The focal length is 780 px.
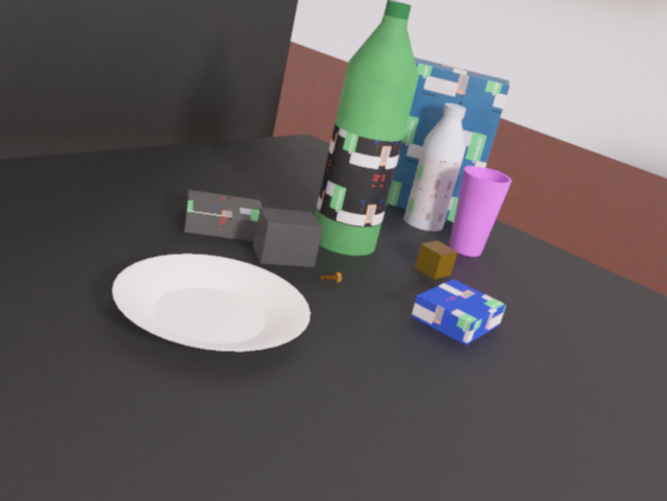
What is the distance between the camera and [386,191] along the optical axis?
991 millimetres

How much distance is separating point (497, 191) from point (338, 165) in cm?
23.0

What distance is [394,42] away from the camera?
3.014 feet

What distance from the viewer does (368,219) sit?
0.991m

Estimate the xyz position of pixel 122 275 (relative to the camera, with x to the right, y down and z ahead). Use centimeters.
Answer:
(-21.1, 2.4, 77.7)

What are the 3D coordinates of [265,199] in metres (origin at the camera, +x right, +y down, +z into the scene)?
(-0.098, -0.073, 1.124)

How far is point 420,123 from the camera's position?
1.169 meters

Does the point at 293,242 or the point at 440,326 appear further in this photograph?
the point at 293,242

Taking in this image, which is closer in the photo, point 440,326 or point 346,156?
point 440,326

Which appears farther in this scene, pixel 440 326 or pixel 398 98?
pixel 398 98

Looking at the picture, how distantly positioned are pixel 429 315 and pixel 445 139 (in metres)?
0.335

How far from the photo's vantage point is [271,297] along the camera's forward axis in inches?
32.46

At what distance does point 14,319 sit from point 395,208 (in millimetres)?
653

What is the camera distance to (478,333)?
33.98 inches

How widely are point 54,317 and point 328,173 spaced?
40.0cm

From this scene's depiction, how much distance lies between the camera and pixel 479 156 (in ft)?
3.835

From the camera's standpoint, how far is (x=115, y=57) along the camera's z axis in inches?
48.70

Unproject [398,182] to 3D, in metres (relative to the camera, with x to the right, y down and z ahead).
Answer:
(0.101, -0.105, 1.207)

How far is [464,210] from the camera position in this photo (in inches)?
42.18

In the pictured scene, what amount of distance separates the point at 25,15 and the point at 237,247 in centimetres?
48.3

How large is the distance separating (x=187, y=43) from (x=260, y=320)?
71.0 centimetres
